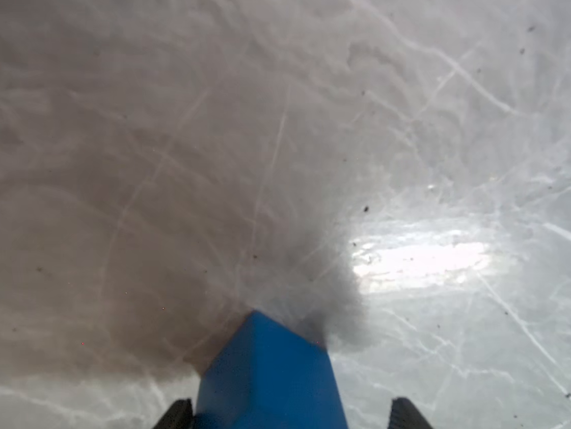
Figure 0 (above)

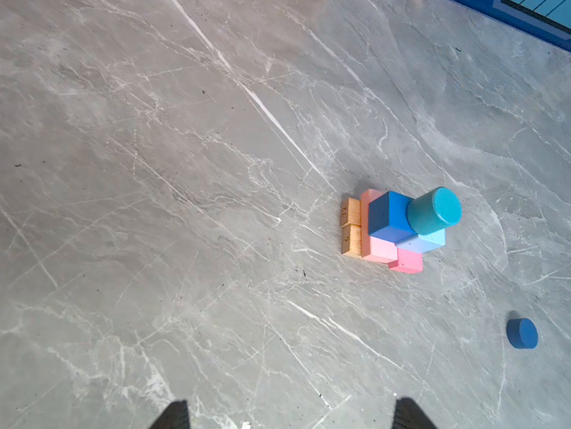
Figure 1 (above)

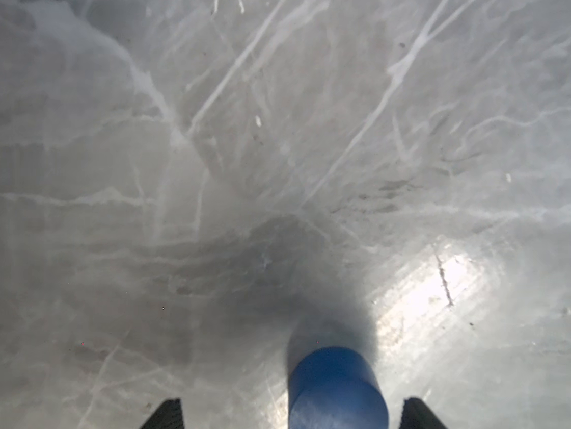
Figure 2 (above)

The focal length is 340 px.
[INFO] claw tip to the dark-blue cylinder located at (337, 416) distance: 15 mm
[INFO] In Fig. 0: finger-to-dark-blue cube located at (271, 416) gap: 22 mm
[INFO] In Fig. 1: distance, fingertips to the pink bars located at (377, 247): 225 mm
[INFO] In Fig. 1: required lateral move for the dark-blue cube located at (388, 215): right
